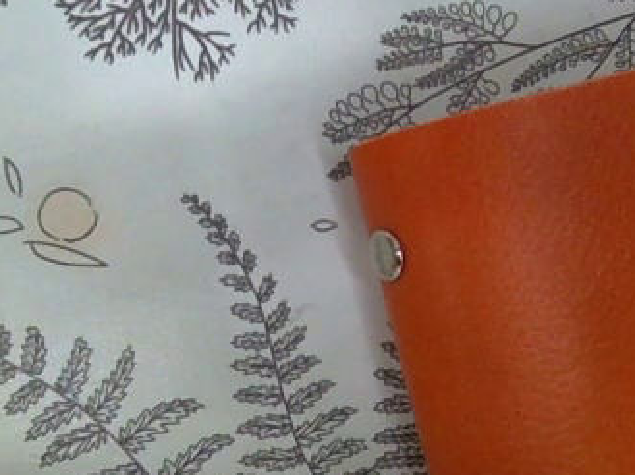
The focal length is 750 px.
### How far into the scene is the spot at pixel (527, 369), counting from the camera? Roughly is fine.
around 9 centimeters

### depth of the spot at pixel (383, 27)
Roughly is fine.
around 10 centimeters

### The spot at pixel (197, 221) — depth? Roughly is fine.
around 10 centimeters

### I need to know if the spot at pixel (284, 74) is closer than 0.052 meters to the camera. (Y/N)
N

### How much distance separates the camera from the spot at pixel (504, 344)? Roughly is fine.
around 9 centimeters

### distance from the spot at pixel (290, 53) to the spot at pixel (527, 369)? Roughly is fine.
around 5 centimeters

